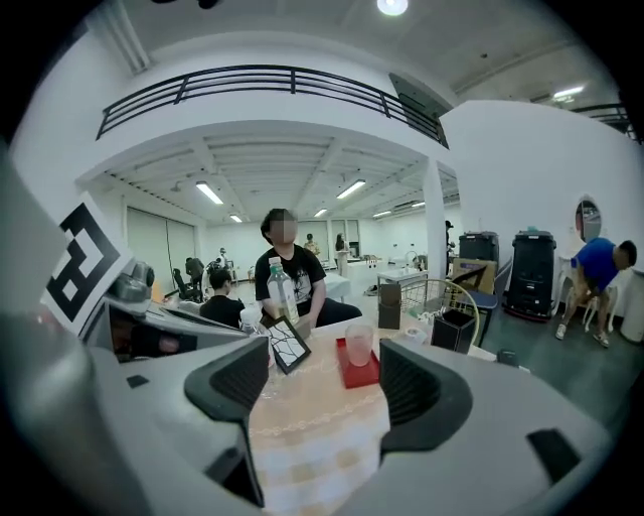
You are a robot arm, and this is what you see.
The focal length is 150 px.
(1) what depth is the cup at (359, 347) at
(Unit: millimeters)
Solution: approx. 359mm
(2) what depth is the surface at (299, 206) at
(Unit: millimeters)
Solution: approx. 4453mm
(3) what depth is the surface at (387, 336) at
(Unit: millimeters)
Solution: approx. 481mm
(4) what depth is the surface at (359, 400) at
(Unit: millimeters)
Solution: approx. 254mm
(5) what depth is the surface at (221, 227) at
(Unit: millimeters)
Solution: approx. 4504mm
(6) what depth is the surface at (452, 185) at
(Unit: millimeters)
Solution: approx. 3090mm
